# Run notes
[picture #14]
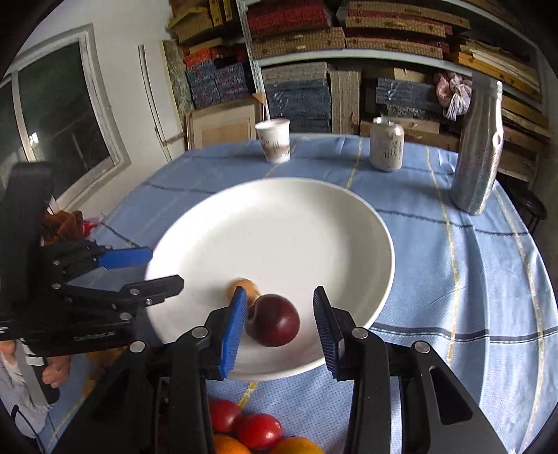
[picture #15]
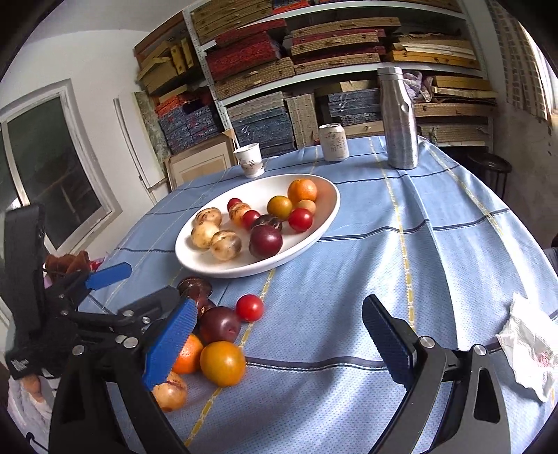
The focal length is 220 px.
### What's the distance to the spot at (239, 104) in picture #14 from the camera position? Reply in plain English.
About 45.1 inches from the camera.

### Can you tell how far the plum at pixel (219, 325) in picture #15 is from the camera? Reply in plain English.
Around 6.7 inches.

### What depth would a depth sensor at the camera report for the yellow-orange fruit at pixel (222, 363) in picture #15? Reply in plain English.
5.4 inches from the camera.

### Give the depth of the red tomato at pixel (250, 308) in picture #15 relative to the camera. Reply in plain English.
Depth: 7.5 inches.

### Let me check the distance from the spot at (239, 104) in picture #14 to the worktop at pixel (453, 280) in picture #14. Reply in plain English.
Looks like 54.8 inches.

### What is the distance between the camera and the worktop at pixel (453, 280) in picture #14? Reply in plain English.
Maybe 6.7 inches.

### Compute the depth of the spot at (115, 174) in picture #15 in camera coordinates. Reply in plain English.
Close to 44.6 inches.

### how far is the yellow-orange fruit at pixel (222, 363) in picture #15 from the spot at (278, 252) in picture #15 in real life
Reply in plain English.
Estimated: 5.6 inches.

